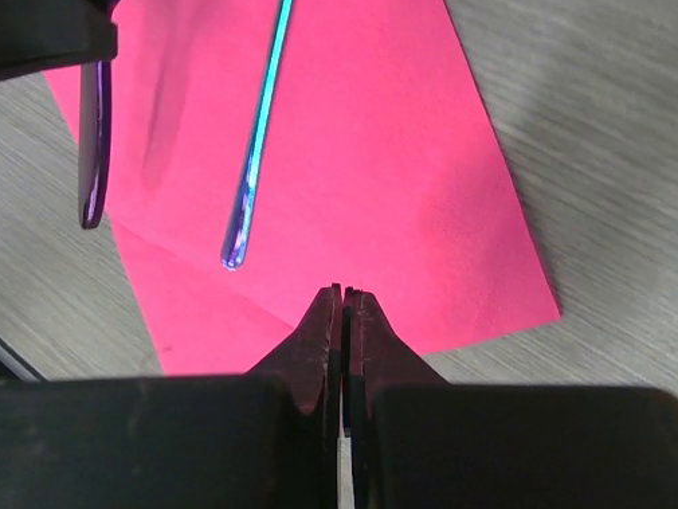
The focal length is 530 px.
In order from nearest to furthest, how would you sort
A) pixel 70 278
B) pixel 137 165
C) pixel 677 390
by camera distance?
pixel 677 390
pixel 137 165
pixel 70 278

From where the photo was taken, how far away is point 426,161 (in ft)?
0.619

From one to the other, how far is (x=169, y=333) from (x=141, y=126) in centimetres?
10.7

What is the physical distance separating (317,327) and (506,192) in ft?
0.323

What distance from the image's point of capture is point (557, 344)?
0.611 feet

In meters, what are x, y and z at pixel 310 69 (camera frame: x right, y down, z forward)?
(-0.011, -0.071, 0.200)

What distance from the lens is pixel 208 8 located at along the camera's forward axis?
214 mm

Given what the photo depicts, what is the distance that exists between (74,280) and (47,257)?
0.024 metres

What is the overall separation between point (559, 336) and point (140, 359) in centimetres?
22.8

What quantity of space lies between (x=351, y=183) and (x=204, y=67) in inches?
3.24

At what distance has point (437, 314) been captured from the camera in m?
0.204

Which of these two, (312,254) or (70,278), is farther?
(70,278)

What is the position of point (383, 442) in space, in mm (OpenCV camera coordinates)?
(3, 12, 34)

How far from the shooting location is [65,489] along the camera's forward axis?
1.24 inches

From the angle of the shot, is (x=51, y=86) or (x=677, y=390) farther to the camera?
(x=51, y=86)

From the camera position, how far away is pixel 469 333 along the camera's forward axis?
0.199 meters

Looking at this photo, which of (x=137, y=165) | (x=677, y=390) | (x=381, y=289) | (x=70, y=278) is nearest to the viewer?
(x=677, y=390)

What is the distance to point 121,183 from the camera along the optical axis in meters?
0.266

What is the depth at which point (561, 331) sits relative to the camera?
0.184m

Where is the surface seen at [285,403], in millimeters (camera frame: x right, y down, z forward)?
(-4, 11, 41)

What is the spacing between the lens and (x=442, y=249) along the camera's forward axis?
195 millimetres

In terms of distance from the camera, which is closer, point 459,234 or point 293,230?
point 459,234

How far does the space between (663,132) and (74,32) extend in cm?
18.8
